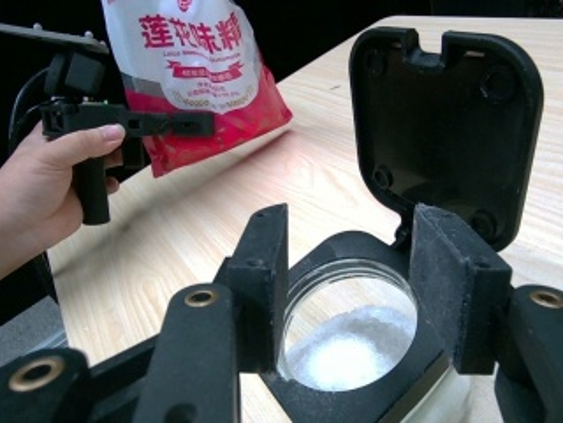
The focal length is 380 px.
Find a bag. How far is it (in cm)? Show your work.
Pixel: (187, 55)
Opposite edges: (125, 90), (256, 43)
Apparent size = sqrt((256 - 125)^2 + (90 - 43)^2) = 139 px
True size ≈ 12.1 cm
Distance from the camera = focal length * true size / apparent size = 380 * 12.1 / 139 = 33.1 cm
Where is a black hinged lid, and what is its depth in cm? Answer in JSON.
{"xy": [446, 106], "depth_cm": 12.1}
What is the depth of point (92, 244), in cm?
39.7
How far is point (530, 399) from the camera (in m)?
0.065
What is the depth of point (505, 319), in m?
0.071
